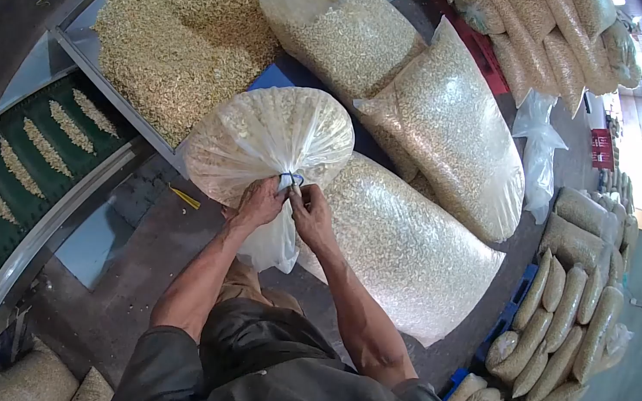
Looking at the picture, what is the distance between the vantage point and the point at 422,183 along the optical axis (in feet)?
3.62

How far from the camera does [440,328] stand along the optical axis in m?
0.97

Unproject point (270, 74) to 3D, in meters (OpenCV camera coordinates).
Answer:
(-0.200, -0.527, 1.009)

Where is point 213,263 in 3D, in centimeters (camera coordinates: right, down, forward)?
(-17.1, 10.1, 39.4)

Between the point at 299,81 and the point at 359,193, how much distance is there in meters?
1.11

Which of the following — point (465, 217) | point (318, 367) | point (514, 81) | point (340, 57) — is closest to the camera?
point (318, 367)

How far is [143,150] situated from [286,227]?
1854 mm

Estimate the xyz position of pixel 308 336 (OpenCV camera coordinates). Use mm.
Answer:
(-20, 259, 463)

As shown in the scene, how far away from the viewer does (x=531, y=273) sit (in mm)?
2040

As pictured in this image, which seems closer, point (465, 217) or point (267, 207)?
point (267, 207)

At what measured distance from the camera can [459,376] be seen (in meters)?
1.94

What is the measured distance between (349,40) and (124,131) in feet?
3.87

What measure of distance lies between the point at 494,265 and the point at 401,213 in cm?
59.0

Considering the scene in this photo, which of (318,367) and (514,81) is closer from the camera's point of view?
(318,367)

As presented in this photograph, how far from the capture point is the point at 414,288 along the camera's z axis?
861 mm

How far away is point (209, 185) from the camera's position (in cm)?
66.0

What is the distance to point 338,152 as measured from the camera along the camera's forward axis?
67.7 cm

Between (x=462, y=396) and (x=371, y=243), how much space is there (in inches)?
87.39

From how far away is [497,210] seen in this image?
991mm

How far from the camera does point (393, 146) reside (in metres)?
1.07

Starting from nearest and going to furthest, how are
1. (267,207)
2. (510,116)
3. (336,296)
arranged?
(336,296), (267,207), (510,116)

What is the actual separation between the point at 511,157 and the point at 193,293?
4.094 feet

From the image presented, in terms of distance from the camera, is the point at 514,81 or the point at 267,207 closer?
the point at 267,207
